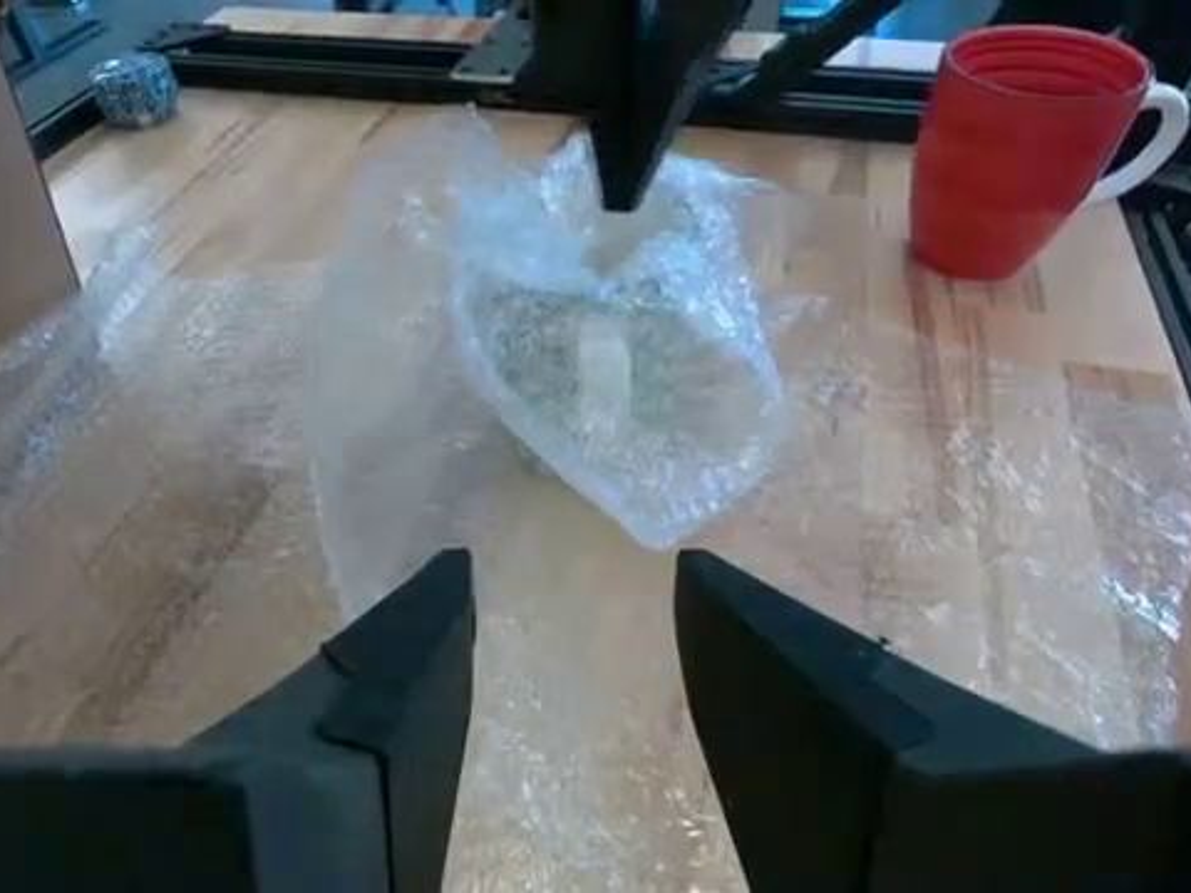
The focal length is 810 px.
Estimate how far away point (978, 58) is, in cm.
39.4
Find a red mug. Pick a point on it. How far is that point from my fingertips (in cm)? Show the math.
Where the fingertips would meet: at (582, 594), depth ≈ 11.0 cm
Red mug: at (1021, 145), depth ≈ 36.8 cm
Ahead = object depth − fingertip depth = 36.8 − 11.0 = 25.8 cm
Right of the fingertips ≈ 22.8 cm
Down from the fingertips ≈ -16.2 cm
Straight-line distance = √(ahead² + right² + down²) = √(25.8² + 22.8² + (-16.2)²) = 38.1 cm
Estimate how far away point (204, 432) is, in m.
0.389
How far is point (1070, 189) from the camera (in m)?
0.379
